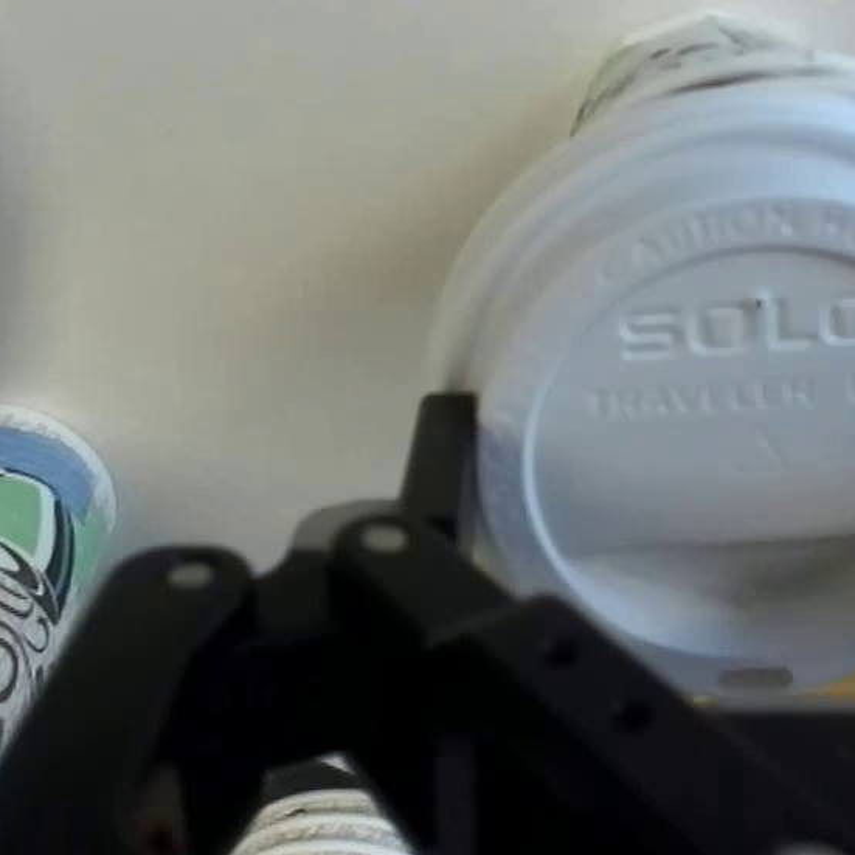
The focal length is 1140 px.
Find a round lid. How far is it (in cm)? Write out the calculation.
Pixel: (737, 335)
Edges: (683, 96), (823, 682)
Span in pixels = √((823 − 683)² + (682 − 96)²) = 602 px
True span ≈ 8.4 cm
Distance from the camera = focal length × true span / span in pixels = 1140 × 8.4 / 602 = 15.9 cm
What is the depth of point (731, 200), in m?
0.138
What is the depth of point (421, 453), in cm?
14.0
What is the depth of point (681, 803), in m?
0.075
